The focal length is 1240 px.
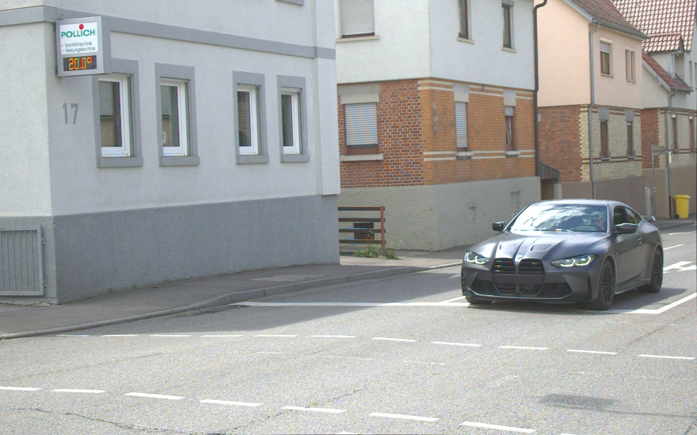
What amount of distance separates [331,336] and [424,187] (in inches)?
713

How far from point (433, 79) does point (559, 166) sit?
50.2ft

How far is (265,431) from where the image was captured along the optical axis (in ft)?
25.9

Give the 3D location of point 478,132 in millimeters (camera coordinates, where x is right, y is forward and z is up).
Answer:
(3555, 33400, 2145)

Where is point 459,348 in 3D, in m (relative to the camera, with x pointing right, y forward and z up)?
(1.11, 12.19, -1.32)

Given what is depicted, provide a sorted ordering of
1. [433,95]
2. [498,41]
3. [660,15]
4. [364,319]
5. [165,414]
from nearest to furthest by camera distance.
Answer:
[165,414]
[364,319]
[433,95]
[498,41]
[660,15]

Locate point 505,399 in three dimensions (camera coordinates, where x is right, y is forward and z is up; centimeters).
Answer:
(116, 909, -136)

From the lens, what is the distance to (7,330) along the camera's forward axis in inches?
597

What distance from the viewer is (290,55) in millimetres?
23884

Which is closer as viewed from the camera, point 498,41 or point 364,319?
point 364,319

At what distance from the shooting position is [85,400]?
30.3ft

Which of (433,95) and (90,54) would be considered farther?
(433,95)

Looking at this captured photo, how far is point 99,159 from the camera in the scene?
18603mm

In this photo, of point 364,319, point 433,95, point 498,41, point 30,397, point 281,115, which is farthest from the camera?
point 498,41

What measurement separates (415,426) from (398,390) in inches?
62.3

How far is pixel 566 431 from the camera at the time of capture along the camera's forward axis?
792cm

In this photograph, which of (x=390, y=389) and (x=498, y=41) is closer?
(x=390, y=389)

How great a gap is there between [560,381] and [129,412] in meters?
3.59

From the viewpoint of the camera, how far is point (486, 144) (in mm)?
33833

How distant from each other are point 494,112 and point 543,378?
24733 millimetres

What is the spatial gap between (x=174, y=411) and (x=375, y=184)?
76.8 feet

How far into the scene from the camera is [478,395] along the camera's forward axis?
9365 mm

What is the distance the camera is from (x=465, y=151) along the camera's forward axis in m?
32.5
